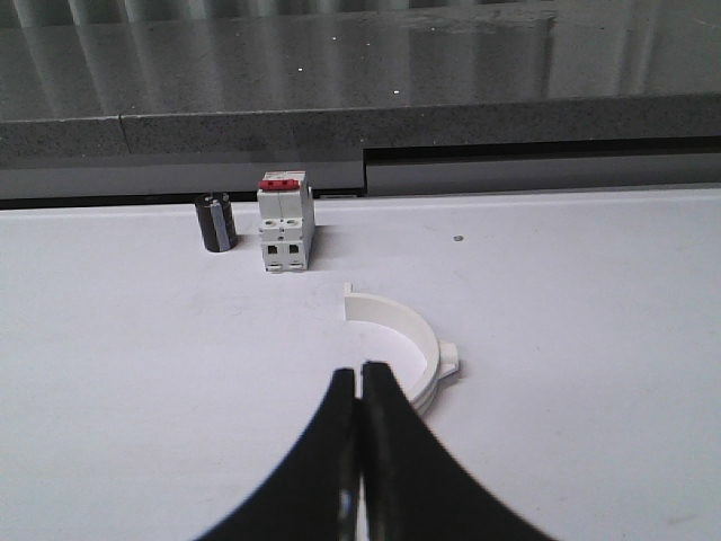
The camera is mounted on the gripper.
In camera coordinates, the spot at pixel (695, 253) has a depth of 450 mm.
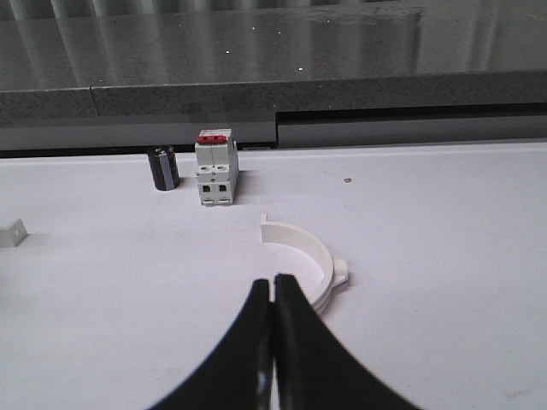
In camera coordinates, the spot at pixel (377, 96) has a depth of 516 mm.
